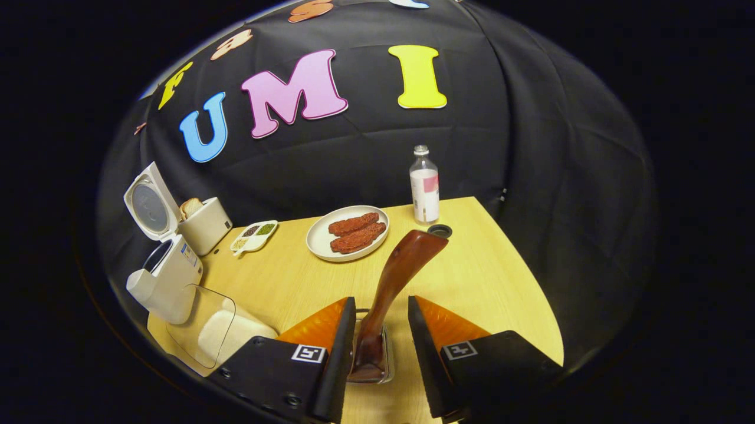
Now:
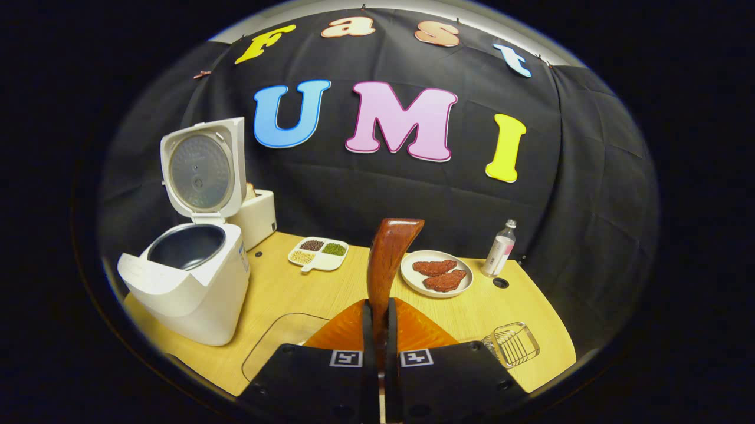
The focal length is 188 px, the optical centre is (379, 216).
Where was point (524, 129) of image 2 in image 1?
[434, 52]
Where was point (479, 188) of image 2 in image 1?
[399, 124]
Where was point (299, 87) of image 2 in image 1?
[205, 107]
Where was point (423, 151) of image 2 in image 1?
[318, 110]
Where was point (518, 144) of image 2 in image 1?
[433, 67]
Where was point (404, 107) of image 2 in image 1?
[286, 81]
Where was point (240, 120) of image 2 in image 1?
[155, 163]
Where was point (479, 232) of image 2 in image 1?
hidden
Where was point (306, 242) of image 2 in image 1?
[248, 229]
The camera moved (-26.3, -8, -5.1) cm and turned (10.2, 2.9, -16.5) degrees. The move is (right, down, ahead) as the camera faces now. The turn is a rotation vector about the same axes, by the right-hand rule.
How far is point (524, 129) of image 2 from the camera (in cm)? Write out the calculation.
In image 1: (434, 52)
Lens distortion: too large to triangulate
Depth ≈ 51.8 cm
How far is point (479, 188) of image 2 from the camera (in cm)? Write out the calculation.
In image 1: (399, 124)
Lens distortion: too large to triangulate
Depth ≈ 61.2 cm
